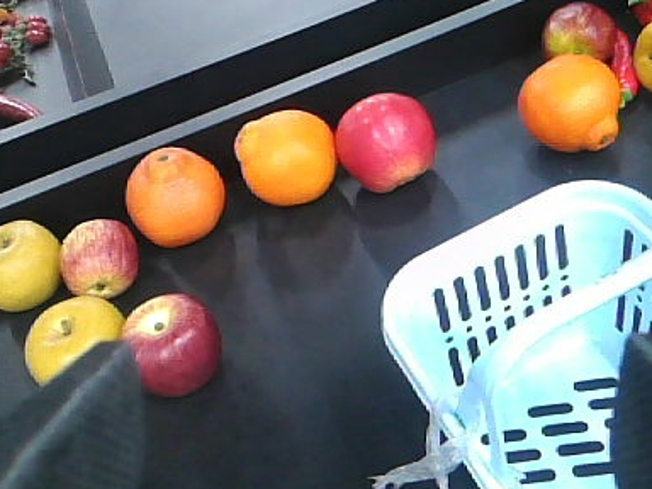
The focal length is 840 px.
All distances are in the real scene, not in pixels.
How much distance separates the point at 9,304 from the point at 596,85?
56.0cm

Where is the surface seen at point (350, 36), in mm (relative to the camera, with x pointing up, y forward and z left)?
(236, 939, -28)

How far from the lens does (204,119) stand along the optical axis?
841 mm

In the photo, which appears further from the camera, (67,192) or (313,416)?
(67,192)

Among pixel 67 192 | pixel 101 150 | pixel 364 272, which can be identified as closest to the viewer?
pixel 364 272

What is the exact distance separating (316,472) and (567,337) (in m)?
0.216

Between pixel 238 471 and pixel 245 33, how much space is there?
1.959 ft

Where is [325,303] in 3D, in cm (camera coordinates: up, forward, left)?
(-5.1, 73.7, 0.0)

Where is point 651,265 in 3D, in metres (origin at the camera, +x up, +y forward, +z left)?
(-0.010, 0.386, -0.152)

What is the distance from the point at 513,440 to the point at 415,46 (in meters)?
0.424

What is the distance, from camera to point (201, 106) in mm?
934

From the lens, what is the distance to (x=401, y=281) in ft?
1.781

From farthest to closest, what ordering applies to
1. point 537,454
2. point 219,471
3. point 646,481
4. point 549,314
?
1. point 219,471
2. point 537,454
3. point 549,314
4. point 646,481

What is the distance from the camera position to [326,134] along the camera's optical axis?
79.2 cm

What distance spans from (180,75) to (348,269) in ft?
0.995

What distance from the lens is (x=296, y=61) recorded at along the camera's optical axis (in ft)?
3.080

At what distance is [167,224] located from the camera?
77.6 centimetres

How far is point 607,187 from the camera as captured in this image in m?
0.552

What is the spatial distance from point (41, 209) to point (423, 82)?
0.407m

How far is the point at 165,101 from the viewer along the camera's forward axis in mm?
914

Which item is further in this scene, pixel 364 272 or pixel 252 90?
pixel 252 90

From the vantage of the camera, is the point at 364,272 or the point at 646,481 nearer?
the point at 646,481

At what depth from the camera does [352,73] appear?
84.4 centimetres
